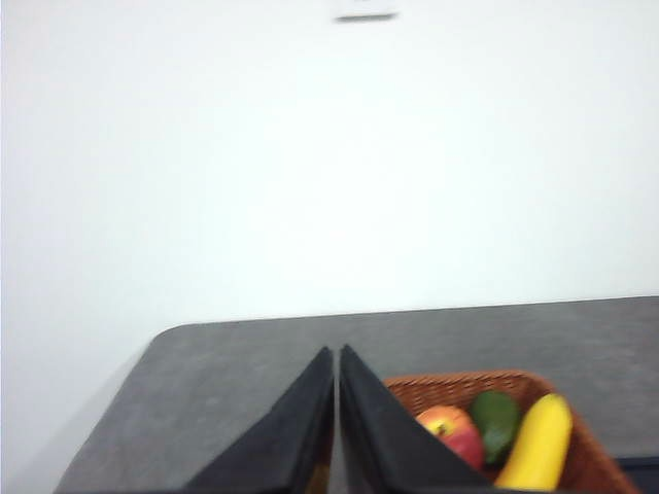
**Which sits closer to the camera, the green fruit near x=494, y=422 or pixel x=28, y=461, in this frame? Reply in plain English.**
Pretty sure it's the green fruit near x=494, y=422.

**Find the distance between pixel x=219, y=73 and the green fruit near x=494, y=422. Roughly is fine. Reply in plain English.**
Roughly 55 centimeters in a straight line.

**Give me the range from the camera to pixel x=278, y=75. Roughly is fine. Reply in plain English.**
The depth is 65 centimeters.

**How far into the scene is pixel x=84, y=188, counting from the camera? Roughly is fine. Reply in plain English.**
Somewhere near 69 centimeters.

